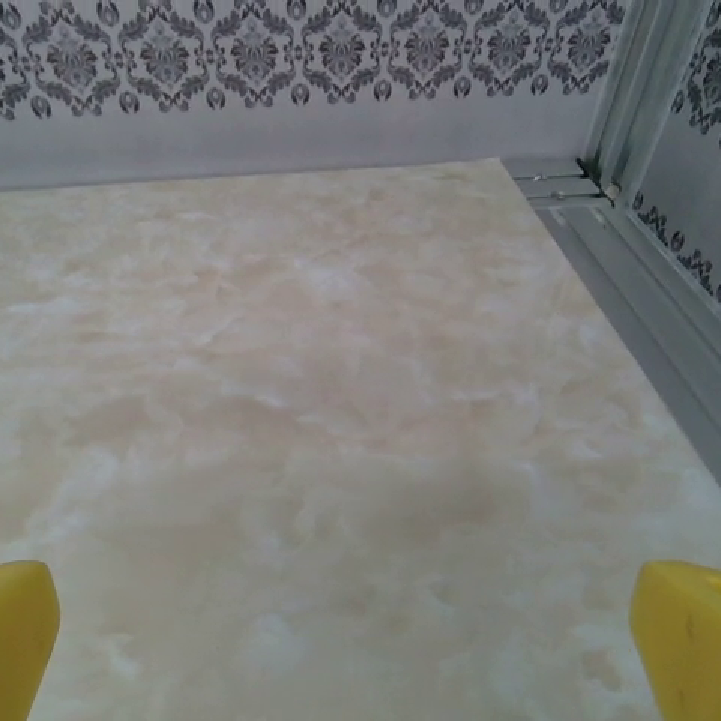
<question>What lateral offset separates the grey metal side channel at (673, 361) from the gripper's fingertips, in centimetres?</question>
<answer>17.2 centimetres to the right, roughly.</answer>
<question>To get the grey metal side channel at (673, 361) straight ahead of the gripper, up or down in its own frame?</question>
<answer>You'd move down.</answer>
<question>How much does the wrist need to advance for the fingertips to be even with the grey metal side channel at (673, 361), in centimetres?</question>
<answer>Roughly 20.7 centimetres ahead of the tips.</answer>
